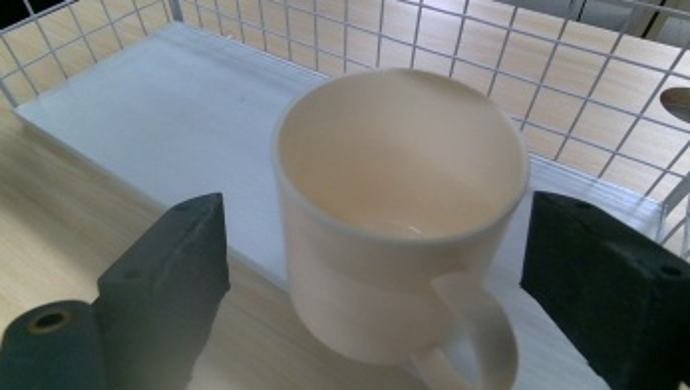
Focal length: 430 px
The surface at (x=464, y=213) — depth?
=> About 0.167 m from the camera.
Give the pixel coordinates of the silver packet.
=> I can't find the silver packet in this picture.
Is there a mug in view? (Y/N)
=> Y
distance from the surface at (x=424, y=28) to the surface at (x=92, y=221)?
=> Roughly 0.316 m.
